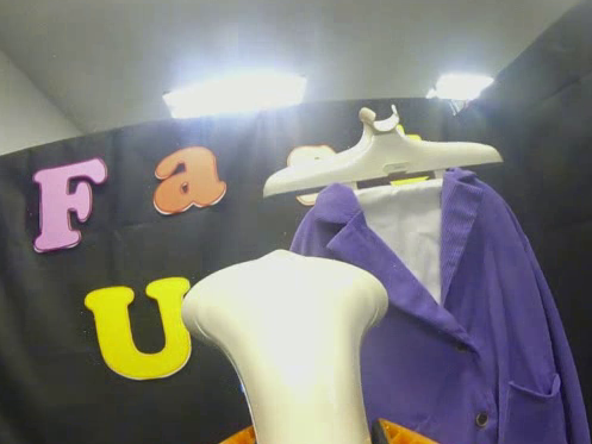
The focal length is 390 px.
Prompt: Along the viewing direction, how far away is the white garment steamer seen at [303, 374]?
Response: 12.5 cm

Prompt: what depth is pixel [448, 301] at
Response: 47.2 cm

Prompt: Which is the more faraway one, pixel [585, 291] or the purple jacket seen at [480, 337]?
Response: pixel [585, 291]

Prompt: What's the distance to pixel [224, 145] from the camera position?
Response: 123.3 cm

